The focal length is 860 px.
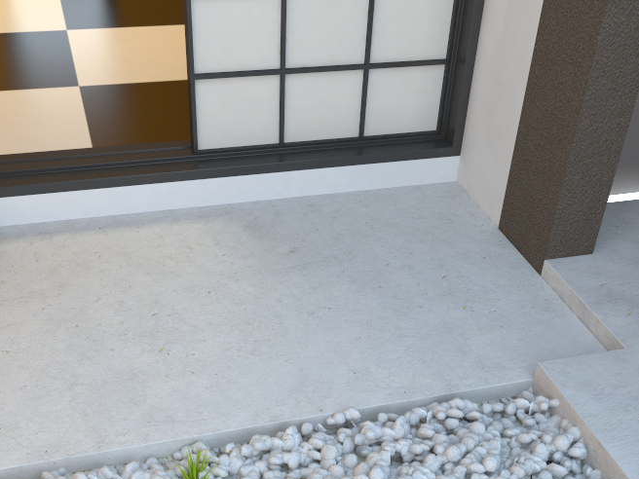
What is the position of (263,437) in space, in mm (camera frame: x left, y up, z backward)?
(137, -482, -2061)

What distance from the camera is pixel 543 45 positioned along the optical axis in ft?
8.74

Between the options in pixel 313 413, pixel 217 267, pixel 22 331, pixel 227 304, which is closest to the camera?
pixel 313 413

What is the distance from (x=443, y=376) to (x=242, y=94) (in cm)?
126

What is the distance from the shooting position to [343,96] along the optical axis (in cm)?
314

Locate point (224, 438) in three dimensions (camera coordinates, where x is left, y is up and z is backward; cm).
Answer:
(24, -49, -210)

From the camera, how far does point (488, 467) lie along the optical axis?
199 cm

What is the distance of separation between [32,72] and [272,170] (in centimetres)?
127

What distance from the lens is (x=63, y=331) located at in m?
2.41

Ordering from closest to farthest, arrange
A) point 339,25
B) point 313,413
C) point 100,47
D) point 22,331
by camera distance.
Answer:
point 313,413 < point 22,331 < point 339,25 < point 100,47

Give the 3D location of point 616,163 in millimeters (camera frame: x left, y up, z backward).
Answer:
(-887, 225, -2628)

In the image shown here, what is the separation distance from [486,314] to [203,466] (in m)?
1.03

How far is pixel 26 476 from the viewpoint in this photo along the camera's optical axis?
1.98m

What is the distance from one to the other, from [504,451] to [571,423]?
0.19 meters

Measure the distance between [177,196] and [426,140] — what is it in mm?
949

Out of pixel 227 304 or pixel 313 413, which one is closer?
pixel 313 413

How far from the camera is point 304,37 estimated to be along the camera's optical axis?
118 inches

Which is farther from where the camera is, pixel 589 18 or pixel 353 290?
pixel 353 290

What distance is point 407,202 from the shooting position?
10.4 ft

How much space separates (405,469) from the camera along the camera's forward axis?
1987mm

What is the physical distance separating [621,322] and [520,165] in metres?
0.65

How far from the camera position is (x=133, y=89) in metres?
3.60

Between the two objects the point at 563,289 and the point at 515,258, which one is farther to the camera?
the point at 515,258
